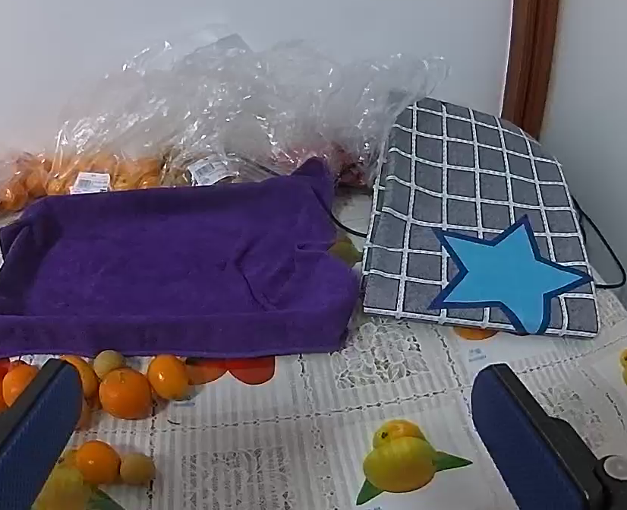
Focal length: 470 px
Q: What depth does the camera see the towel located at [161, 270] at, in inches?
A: 18.2 inches
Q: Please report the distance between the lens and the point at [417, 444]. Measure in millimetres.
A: 325 millimetres
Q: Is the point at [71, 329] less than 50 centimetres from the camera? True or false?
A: True
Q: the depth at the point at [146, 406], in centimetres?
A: 33.0 centimetres
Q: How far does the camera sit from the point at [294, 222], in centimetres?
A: 51.2 centimetres
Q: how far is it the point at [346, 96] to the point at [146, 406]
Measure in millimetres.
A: 373 millimetres
